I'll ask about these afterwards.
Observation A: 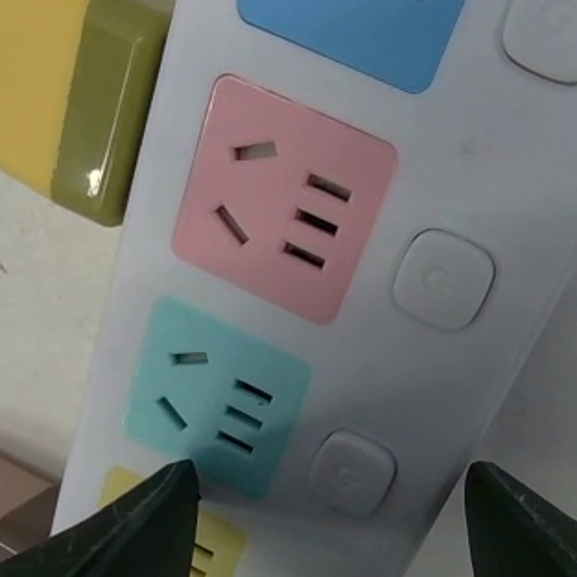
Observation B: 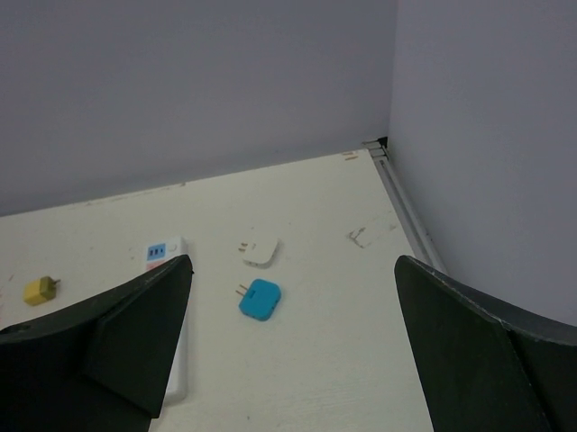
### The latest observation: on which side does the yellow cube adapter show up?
Left

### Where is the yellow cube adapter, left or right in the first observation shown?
Left

